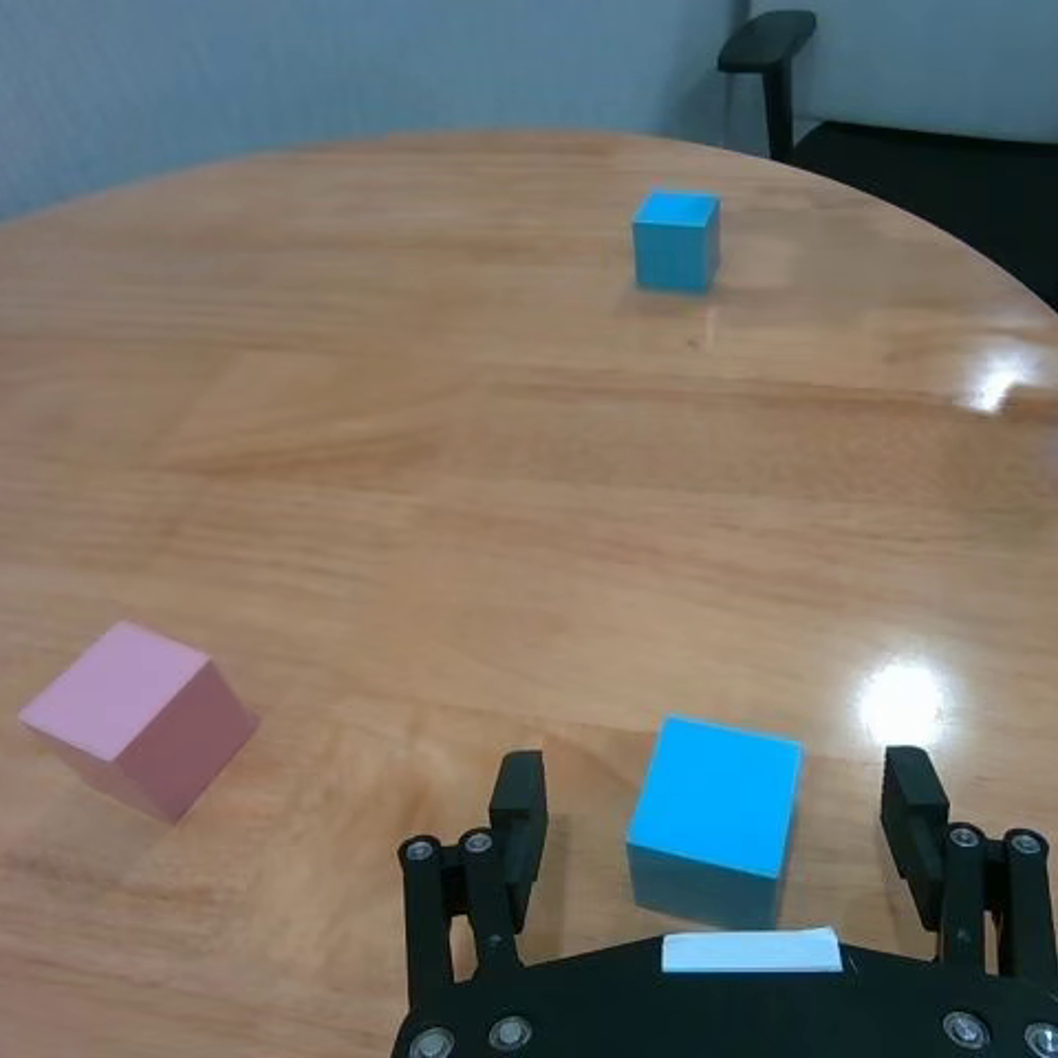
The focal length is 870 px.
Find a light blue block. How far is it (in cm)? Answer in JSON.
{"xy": [713, 816], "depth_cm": 16.7}
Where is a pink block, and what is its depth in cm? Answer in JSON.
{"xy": [142, 717], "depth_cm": 19.0}
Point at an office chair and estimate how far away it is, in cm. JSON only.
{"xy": [1026, 166], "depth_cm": 117.9}
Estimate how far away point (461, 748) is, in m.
0.216
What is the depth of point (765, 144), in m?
1.353
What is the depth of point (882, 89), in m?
1.240
